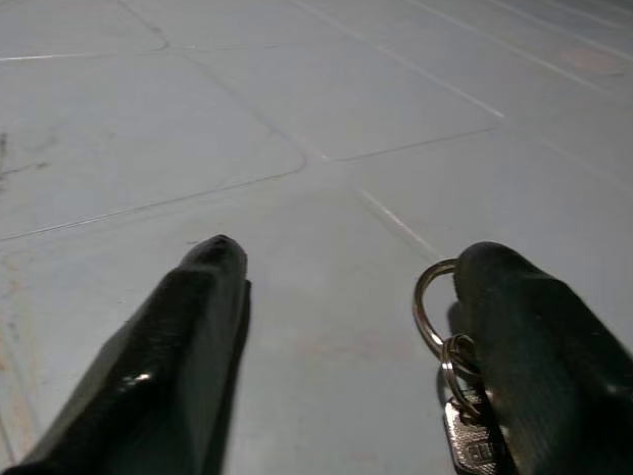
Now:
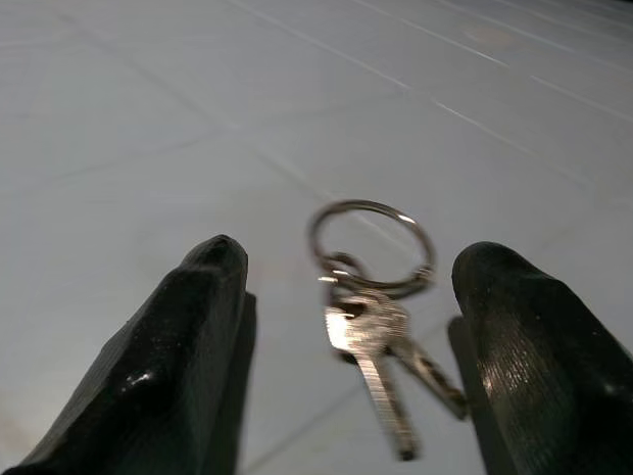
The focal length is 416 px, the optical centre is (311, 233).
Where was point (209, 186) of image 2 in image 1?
[277, 224]
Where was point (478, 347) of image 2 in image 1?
on the gripper
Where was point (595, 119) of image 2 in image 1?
out of view
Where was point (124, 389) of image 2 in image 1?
on the gripper
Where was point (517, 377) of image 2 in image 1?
on the gripper
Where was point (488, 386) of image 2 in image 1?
on the gripper
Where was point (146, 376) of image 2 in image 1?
on the gripper
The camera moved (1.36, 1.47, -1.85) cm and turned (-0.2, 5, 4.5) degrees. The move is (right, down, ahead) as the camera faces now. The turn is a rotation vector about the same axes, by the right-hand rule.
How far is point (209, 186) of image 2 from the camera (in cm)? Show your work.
In image 1: (277, 224)
Lens distortion: small
With the camera's turn undone = (277, 224) rotated by (0.2, -5, -4.5) degrees = (239, 227)
Shift in y = 227 - 186 = 41 px
Pixels from centre = 227 - 233 = -6 px
Depth = (focal length * move down - pixels from centre * move ahead) / shift = (416 * 1.47 - (-6) * (-1.85)) / 41 = (611.52 - 11.1) / 41 = 600.42 / 41 = 14.6 cm
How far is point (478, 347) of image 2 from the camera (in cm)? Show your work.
In image 1: it moves with the camera, so can't triangulate
Estimated depth ~ 8.6 cm
